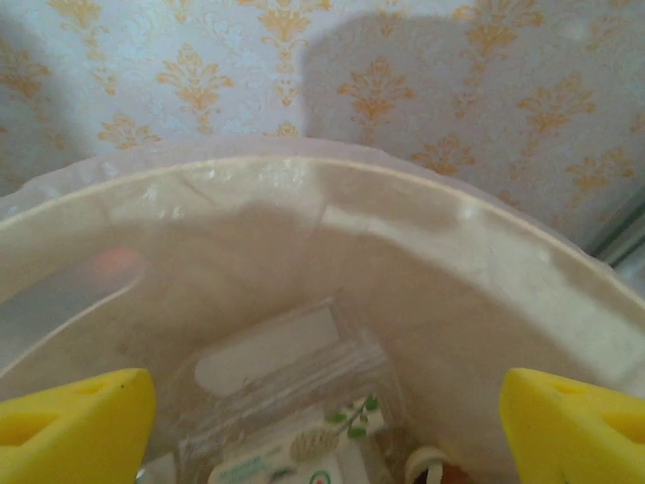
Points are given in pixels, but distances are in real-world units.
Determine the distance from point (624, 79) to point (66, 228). 14.4 in
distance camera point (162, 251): 6.2 in
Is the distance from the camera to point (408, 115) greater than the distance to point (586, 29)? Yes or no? yes
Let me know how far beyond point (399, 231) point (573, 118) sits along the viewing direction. 6.5 in
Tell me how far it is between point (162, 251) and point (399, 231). 3.7 in
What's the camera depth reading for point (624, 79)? 11.4 in
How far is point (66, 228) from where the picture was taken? 5.2 in
